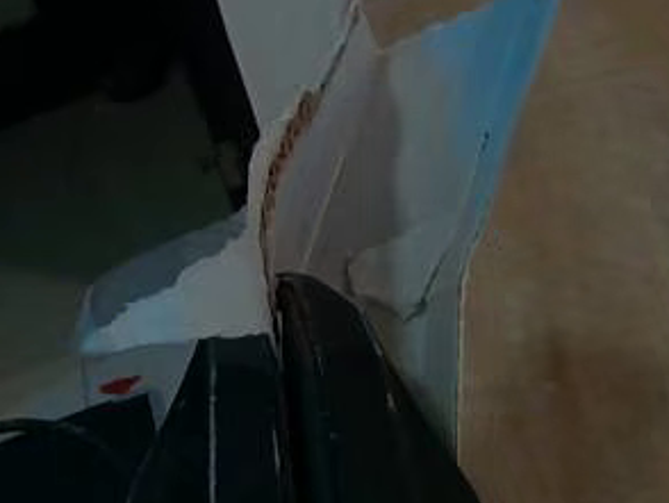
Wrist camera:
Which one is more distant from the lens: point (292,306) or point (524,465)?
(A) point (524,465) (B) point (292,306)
A
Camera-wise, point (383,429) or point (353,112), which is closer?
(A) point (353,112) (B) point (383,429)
B
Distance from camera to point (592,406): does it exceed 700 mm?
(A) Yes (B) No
B
